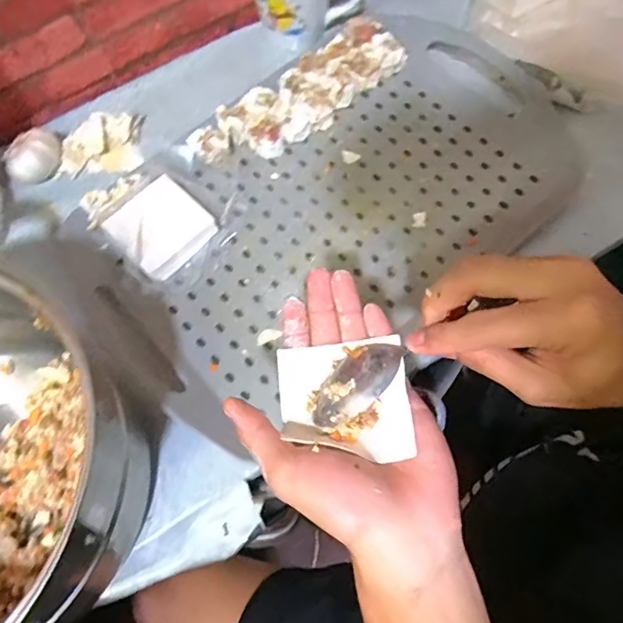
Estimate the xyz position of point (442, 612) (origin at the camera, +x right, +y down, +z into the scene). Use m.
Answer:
(0.062, 0.143, 0.241)

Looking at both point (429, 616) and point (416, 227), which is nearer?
point (429, 616)

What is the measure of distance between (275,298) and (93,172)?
236 millimetres

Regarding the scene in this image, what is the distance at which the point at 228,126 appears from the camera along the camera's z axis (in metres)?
0.494

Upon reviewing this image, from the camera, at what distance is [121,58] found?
1.750ft

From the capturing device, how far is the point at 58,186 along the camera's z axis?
51.3 centimetres

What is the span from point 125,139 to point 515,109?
1.286 feet

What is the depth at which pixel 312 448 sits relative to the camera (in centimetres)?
26.5

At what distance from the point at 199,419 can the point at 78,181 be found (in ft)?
0.950

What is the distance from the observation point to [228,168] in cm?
50.1

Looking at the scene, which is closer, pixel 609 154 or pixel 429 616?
pixel 429 616

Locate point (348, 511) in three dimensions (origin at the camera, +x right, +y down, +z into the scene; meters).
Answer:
(0.018, 0.096, 0.244)

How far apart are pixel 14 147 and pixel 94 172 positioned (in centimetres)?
7.1

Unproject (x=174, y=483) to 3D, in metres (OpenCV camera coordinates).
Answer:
(-0.108, 0.136, 0.402)

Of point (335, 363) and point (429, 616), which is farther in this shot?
point (335, 363)

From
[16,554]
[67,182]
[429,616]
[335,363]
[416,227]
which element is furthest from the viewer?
[67,182]

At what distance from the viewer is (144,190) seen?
0.476 meters

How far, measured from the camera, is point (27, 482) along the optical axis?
388 millimetres

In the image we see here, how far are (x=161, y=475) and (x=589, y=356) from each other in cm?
32.1

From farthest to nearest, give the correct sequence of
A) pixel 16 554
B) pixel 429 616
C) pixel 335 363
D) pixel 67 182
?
1. pixel 67 182
2. pixel 16 554
3. pixel 335 363
4. pixel 429 616

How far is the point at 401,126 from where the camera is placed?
1.679 ft

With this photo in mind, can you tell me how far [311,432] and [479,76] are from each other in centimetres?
42.6

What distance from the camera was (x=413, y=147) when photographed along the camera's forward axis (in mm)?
502
